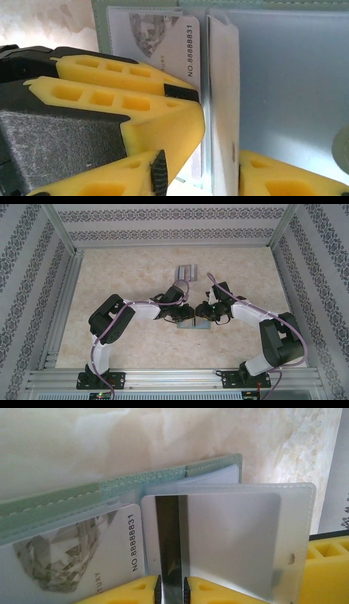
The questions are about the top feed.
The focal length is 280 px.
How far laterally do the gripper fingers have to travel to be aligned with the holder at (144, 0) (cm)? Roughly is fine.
Left by 3 centimetres.
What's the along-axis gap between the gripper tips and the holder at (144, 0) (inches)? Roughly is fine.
3 inches.
